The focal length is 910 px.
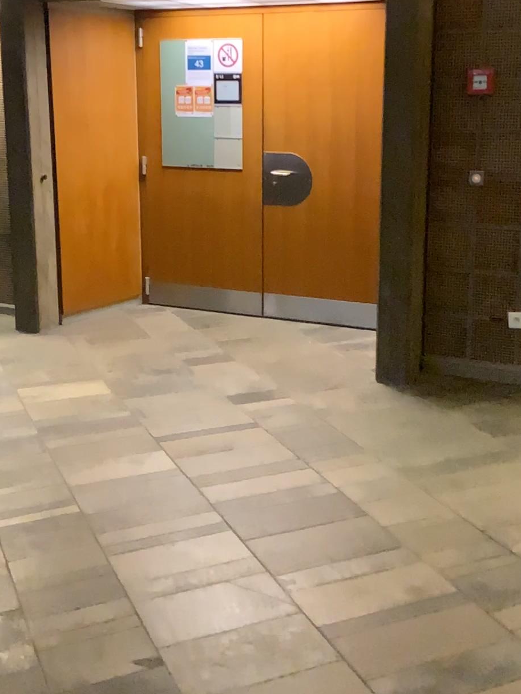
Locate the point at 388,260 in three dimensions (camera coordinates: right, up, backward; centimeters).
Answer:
(68, 46, -479)

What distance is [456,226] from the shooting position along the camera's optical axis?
483 centimetres

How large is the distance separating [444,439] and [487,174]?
1502 millimetres

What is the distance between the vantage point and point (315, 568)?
3009 millimetres

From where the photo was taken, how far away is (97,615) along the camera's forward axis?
108 inches

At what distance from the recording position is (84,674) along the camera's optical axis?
2480 millimetres

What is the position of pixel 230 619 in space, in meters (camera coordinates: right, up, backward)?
(-0.09, -0.79, -2.73)

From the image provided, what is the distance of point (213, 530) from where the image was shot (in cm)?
326

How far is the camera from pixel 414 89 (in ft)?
15.1

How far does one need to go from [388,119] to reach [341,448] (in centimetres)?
180

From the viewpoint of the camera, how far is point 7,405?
175 inches

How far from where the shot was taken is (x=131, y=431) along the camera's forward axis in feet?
13.6

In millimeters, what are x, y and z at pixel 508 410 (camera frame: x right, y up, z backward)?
(1211, -305, -4472)

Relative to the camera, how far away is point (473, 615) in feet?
9.05
